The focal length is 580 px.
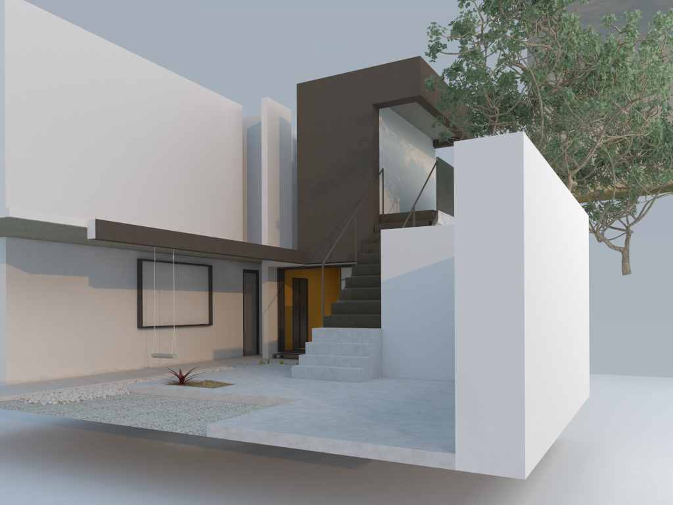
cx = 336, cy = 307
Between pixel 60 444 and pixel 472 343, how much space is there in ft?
20.1

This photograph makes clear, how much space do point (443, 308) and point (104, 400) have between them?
15.6ft

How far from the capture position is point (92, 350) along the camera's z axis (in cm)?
985

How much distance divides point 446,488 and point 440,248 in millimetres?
3748

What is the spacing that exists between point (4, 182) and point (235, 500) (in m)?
6.19

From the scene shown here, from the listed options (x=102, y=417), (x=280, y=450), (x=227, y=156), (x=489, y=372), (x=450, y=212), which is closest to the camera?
(x=489, y=372)

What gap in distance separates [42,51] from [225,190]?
4603 millimetres

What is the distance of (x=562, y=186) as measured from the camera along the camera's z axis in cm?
555

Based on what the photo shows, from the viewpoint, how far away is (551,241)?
16.3ft

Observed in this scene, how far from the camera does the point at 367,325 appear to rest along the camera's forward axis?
9.18m

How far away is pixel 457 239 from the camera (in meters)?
4.16

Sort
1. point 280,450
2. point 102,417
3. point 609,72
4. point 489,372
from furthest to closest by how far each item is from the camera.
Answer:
1. point 609,72
2. point 280,450
3. point 102,417
4. point 489,372

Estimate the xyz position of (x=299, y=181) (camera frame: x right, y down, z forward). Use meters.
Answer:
(-0.77, -2.63, 12.11)

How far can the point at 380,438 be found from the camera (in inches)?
185

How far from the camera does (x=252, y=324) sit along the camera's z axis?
1382 centimetres

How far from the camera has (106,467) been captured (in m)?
6.61

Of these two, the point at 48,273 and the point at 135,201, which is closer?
the point at 48,273

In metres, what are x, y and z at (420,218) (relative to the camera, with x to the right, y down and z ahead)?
(1.61, -1.69, 11.08)

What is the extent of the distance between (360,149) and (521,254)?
26.2 feet

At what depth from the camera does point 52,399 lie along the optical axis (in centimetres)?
726

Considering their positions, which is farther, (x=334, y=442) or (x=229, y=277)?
(x=229, y=277)

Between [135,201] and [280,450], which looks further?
[135,201]

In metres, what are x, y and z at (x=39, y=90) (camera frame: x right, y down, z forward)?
(-4.62, -3.37, 9.01)
